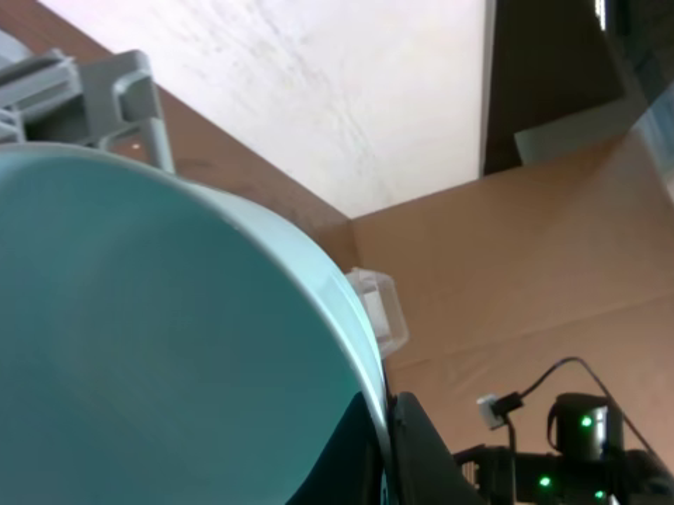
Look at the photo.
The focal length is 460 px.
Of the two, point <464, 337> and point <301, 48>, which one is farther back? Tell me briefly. Probably point <464, 337>.
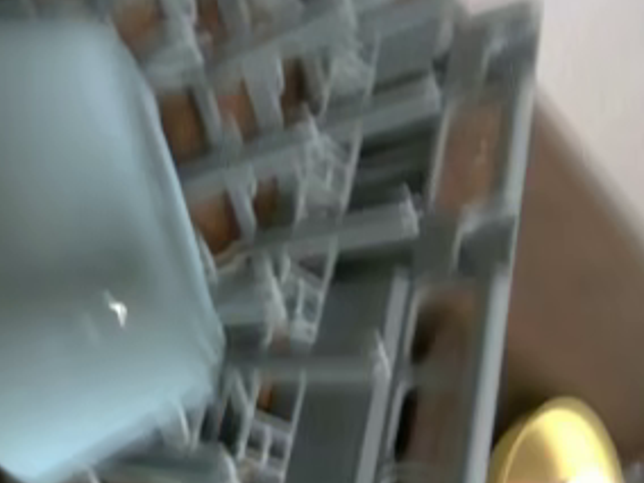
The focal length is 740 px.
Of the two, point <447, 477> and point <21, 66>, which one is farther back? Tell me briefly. Probably point <447, 477>.
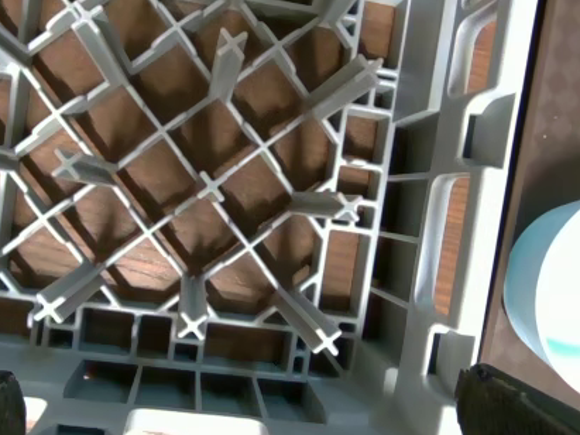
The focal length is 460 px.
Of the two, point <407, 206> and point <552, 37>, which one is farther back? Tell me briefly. Probably point <552, 37>.
